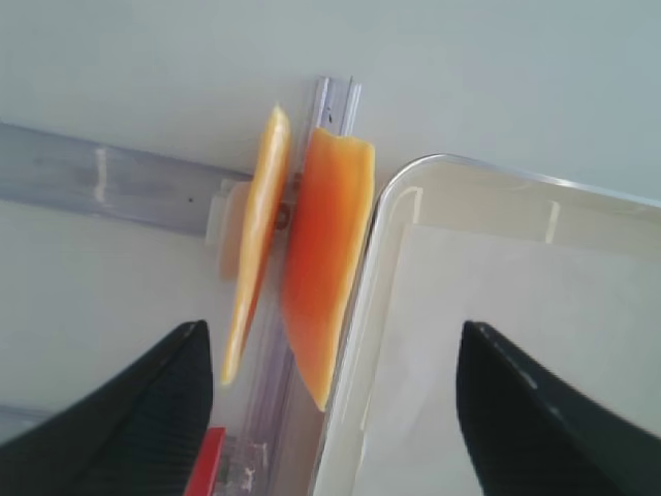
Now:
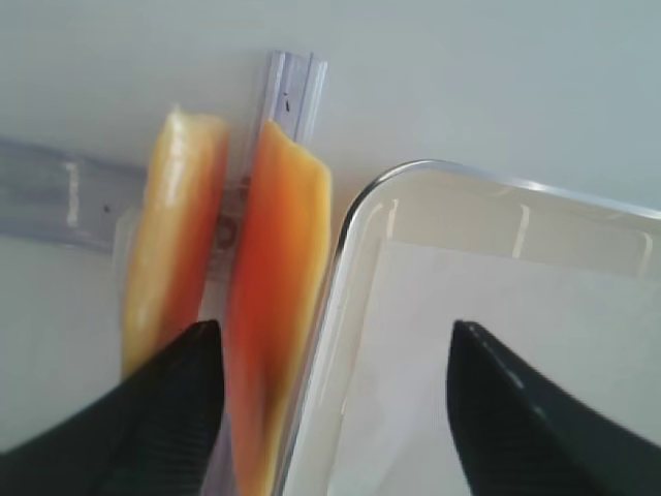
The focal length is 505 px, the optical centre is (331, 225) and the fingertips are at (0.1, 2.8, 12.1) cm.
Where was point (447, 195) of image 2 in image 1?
[459, 185]
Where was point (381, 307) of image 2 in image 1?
[405, 280]
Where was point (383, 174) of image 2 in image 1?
[405, 166]
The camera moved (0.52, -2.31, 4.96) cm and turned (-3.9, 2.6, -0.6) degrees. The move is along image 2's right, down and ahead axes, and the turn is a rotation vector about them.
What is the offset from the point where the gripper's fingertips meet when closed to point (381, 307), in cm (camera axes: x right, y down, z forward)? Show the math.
Same point in image 1: (405, 280)
Lens distortion: small
Without the rotation = (405, 280) rotated by (3.9, -2.6, 0.6) degrees = (381, 246)
Disparity in y = 246 - 307 = -61 px
Pixels from centre = 246 - 225 = 21 px
Depth = (focal length * move down - pixels from centre * move ahead) / disparity = (505 * (-2.31) - 21 * 4.96) / (-61) = (-1166.55 - 104.16) / (-61) = -1270.71 / (-61) = 20.8 cm
Right of the camera = (x - centre x) * depth / focal length = (381 - 331) * 20.8 / 505 = 2.1 cm
Down from the camera = (y - centre y) * depth / focal length = (307 - 225) * 20.8 / 505 = 3.4 cm
From the fingertips = (right, down, depth) - fingertips = (2.1, 3.4, 20.8) - (0.1, 2.8, 12.1) = (2.0, 0.6, 8.7) cm
Would closing now pinch that exact spot? no
